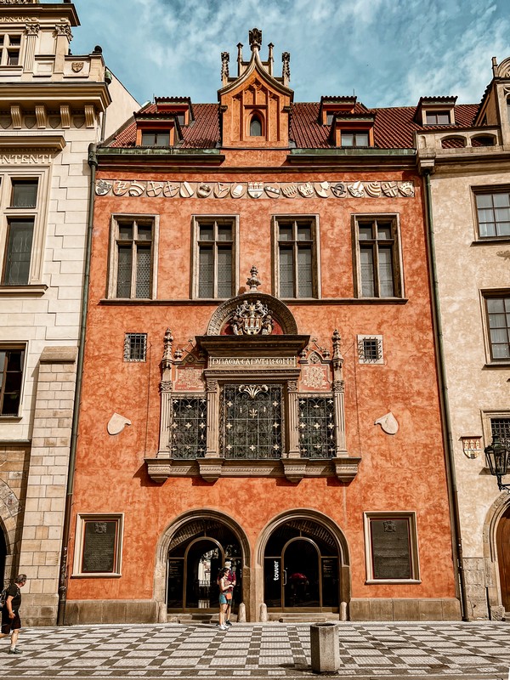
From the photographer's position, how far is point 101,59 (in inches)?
793

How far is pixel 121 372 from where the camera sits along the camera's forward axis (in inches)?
703

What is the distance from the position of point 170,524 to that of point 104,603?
2.43 meters

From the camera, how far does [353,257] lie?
18.8 metres

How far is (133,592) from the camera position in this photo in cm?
1631

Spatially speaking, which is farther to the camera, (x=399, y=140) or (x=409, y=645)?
(x=399, y=140)

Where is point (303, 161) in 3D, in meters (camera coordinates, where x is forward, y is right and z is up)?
(19.33, 1.41, 5.24)

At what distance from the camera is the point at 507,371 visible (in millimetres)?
17656

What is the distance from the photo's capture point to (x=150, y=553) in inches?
651

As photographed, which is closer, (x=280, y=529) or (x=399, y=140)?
(x=280, y=529)

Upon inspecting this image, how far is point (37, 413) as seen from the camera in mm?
17297

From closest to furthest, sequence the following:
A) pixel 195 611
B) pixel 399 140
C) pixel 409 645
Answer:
pixel 409 645 → pixel 195 611 → pixel 399 140

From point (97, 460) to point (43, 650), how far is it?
17.6ft

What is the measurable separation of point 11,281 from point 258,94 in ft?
30.6

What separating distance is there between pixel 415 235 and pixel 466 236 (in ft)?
4.67

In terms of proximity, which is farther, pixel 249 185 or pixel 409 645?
pixel 249 185

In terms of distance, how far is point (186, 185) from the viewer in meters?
19.3

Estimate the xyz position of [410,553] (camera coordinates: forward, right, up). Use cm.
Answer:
(1666, 395, -542)

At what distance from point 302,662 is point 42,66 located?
59.2ft

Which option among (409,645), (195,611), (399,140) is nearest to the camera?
(409,645)

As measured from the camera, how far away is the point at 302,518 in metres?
16.8

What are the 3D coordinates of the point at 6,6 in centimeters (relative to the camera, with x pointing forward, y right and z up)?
(2045, -774, 1039)

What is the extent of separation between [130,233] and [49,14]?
775 centimetres
